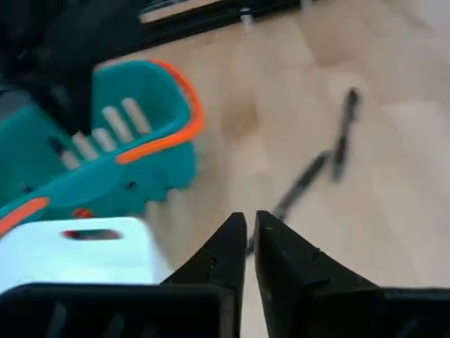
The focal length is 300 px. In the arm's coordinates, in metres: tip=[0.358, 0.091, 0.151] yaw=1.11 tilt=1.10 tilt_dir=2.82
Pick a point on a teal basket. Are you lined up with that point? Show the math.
Teal basket: pixel (14, 172)
Where the gripper would land if lowered straight down: below the picture
Gap right in the picture ~ -0.273 m
Gap up in the picture ~ 0.166 m
Picture right, in the arm's axes = (cos(yaw), sin(yaw)) = (cos(1.11), sin(1.11)) = (0.445, 0.896)
Picture up, in the arm's axes = (-sin(yaw), cos(yaw)) = (-0.896, 0.445)
Move = gap right * picture right + gap up * picture up = -0.273 * (0.445, 0.896) + 0.166 * (-0.896, 0.445) = (-0.270, -0.171) m
Target = tip + move = (0.358, 0.091) + (-0.270, -0.171) = (0.088, -0.080) m
Distance to move = sqrt((-0.270)**2 + (-0.171)**2) = 0.320 m
Lined up (within 0.02 m)? 0.320 >= 0.02, so no
